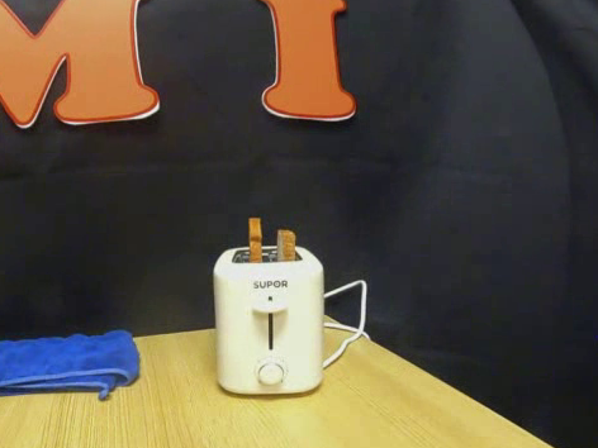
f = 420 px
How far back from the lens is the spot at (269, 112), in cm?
66.0 centimetres
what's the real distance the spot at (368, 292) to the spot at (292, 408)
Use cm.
39.2 centimetres
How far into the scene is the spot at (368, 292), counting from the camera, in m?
0.755 metres
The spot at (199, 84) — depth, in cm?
61.6 centimetres
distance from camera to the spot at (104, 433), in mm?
313 millimetres
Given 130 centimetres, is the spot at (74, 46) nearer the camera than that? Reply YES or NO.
YES
